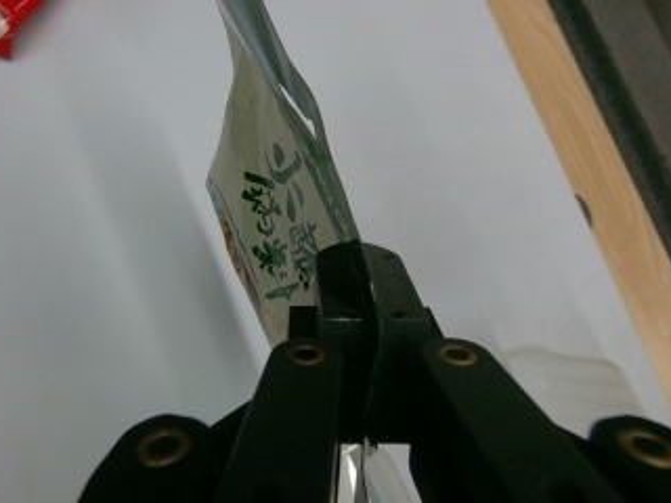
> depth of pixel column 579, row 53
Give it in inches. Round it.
50
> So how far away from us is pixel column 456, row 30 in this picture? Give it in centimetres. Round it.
39
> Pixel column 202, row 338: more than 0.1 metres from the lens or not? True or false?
True.
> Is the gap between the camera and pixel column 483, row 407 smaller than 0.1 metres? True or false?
True.
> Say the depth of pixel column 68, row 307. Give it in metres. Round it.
0.27
